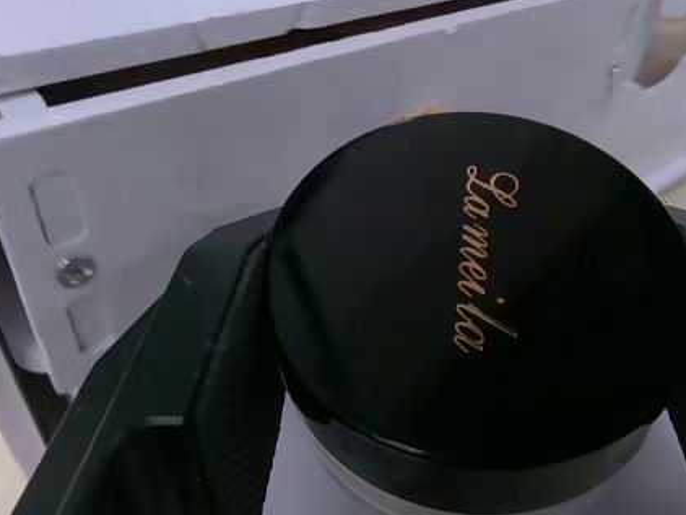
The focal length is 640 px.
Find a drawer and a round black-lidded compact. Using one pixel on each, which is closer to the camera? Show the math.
Drawer: pixel (117, 177), depth ≈ 9.6 cm
Round black-lidded compact: pixel (481, 289), depth ≈ 7.2 cm
Depths: 7.2 < 9.6
Answer: round black-lidded compact
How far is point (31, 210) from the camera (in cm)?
9.0
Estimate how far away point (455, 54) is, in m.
0.132
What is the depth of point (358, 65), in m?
0.116
